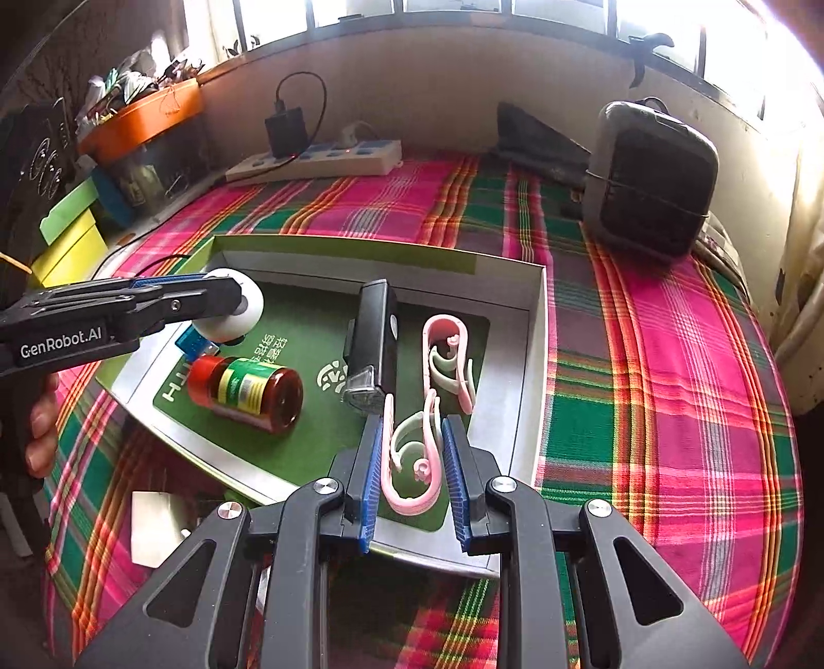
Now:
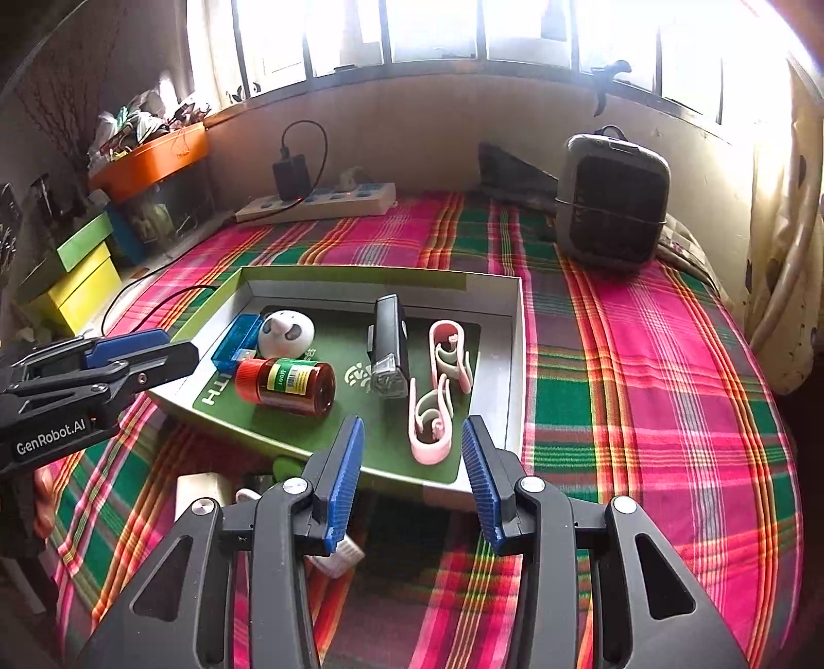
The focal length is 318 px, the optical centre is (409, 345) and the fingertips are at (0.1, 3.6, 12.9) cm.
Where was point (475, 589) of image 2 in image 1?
[451, 650]
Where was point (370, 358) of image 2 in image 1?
[346, 363]
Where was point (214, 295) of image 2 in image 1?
[183, 267]
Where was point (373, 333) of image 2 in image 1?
[353, 330]
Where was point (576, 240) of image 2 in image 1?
[607, 221]
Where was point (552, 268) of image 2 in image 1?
[577, 251]
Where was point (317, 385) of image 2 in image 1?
[277, 397]
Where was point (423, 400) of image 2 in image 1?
[402, 427]
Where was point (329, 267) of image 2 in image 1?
[313, 238]
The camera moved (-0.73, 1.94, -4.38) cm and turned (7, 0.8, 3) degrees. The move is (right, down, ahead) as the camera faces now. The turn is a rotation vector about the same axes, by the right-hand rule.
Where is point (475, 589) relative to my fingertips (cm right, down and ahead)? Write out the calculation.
Match in image 1: (451, 650)
Lens distortion: too large to triangulate
Estimated depth ≈ 10.9 cm
Right of the camera ≈ 2.9 cm
Down from the camera ≈ 10.9 cm
From the fingertips = (right, down, depth) - fingertips = (2.9, 10.9, 10.9) - (0.1, 3.6, 12.9) = (2.8, 7.3, -2.0) cm
Between the fingers? no
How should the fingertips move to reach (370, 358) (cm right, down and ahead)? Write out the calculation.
Match in image 1: (346, 363)
Lens distortion: small
Without the rotation = (346, 363) rotated by (-7, -0.8, -3) degrees = (342, 406)
Shift in y = 406 - 358 = 48 px
Pixels from centre = 406 - 345 = 61 px
Depth = (focal length * move down - pixels from centre * move ahead) / shift = (318 * 1.94 - 61 * (-4.38)) / 48 = (616.92 - (-267.18)) / 48 = 884.1 / 48 = 18.4 cm
Right of the camera = (x - centre x) * depth / focal length = (370 - 409) * 18.4 / 318 = -2.3 cm
Down from the camera = (y - centre y) * depth / focal length = (358 - 345) * 18.4 / 318 = 0.8 cm
From the fingertips = (right, down, depth) - fingertips = (-2.3, 0.8, 18.4) - (0.1, 3.6, 12.9) = (-2.4, -2.8, 5.5) cm
Between the fingers? no
